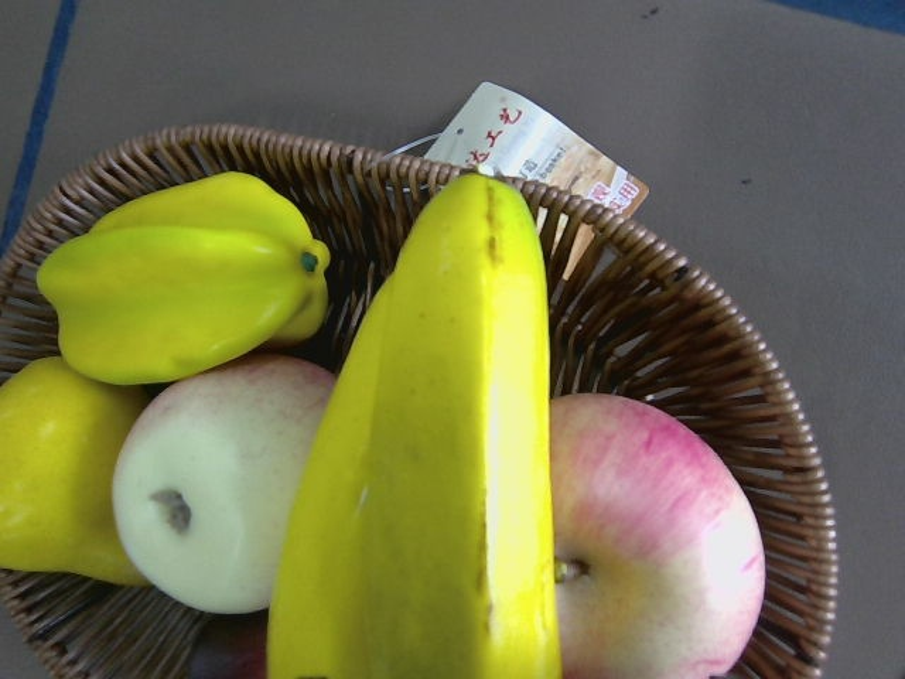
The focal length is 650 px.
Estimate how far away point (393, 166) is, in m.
0.199
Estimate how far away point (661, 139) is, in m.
0.221
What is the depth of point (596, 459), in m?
0.157
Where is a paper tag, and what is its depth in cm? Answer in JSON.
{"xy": [538, 149], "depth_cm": 22.5}
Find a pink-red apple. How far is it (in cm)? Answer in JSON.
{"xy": [665, 538], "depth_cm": 15.0}
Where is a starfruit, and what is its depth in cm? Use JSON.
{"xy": [185, 276], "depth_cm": 19.5}
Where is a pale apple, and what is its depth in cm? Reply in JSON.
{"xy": [214, 495], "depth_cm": 18.6}
